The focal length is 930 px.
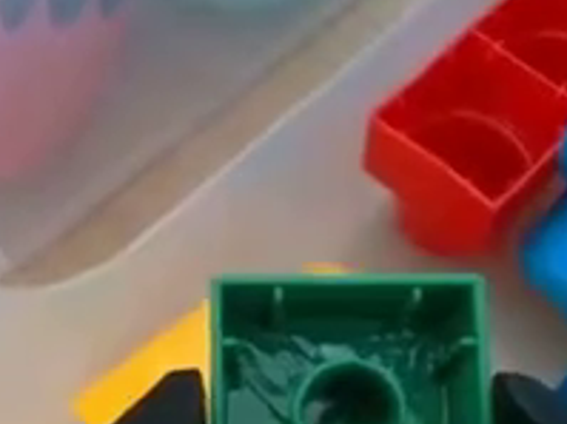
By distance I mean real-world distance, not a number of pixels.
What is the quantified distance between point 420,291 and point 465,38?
91 millimetres

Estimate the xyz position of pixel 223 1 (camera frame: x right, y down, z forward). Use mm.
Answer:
(-13, -46, 208)

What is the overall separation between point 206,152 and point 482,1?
72 mm

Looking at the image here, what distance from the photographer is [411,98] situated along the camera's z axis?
181 mm

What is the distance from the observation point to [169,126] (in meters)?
0.220

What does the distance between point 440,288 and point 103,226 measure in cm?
12.3

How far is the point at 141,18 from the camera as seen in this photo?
0.604 feet

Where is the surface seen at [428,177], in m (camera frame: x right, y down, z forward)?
(0.027, -0.006, 0.177)

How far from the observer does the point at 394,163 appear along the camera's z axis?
0.181 metres

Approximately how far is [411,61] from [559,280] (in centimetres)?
5.2

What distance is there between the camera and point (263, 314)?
10.8cm

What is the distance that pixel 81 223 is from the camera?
8.39 inches

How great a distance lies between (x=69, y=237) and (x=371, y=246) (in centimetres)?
6.9

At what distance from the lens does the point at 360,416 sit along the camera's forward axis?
0.105m

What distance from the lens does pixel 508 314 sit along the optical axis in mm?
199

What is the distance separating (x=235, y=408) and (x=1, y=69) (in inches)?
3.23

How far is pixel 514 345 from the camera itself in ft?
0.643

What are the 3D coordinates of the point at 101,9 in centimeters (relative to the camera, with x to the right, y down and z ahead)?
(-3.3, -3.7, 17.0)
